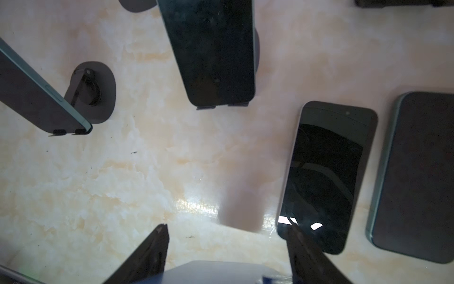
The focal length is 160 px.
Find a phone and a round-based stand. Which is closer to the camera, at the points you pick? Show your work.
Phone: pixel (210, 28), depth ≈ 12.5 cm
Round-based stand: pixel (90, 95), depth ≈ 22.2 cm
Comparison: 12.5 < 22.2
Answer: phone
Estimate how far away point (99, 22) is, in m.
0.222
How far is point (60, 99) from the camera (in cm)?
16.4
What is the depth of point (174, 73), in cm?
20.3
